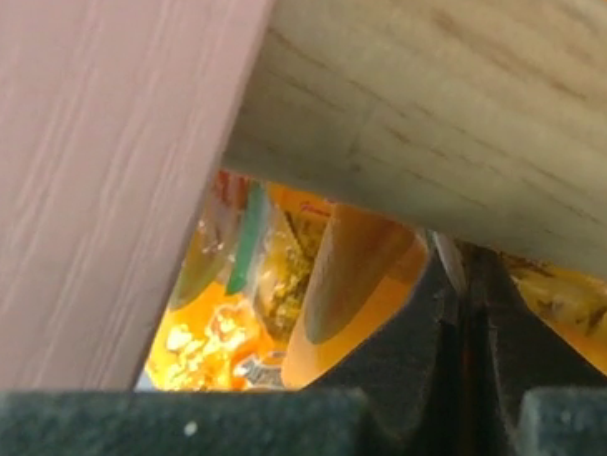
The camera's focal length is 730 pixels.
Point <200, 102> has a depth from the camera of 0.05 meters.
Point <188, 381> has a depth from the camera of 0.35 meters.
Point <10, 147> has a depth from the camera of 0.05 meters.
Point <556, 182> has a depth from the camera of 0.06 meters.
Point <518, 125> has a depth from the camera of 0.06 meters.
